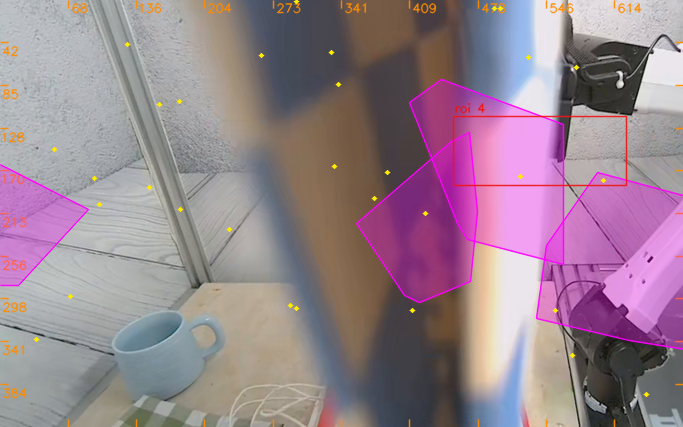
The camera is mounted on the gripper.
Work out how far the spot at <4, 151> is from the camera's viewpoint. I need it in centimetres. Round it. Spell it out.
Seventy-three centimetres
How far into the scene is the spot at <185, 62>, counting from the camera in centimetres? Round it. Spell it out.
Eighty-six centimetres
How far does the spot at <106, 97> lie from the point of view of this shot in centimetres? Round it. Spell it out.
Eighty-six centimetres
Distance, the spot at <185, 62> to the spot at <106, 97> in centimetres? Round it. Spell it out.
Thirteen centimetres
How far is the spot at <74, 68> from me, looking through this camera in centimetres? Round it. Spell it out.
Eighty-one centimetres
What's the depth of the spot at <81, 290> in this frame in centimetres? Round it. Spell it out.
Seventy-nine centimetres
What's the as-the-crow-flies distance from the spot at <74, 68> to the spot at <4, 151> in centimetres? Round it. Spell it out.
Fifteen centimetres
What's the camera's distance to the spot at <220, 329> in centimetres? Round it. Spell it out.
Seventy-nine centimetres
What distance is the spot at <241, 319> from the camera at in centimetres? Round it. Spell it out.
Eighty-five centimetres
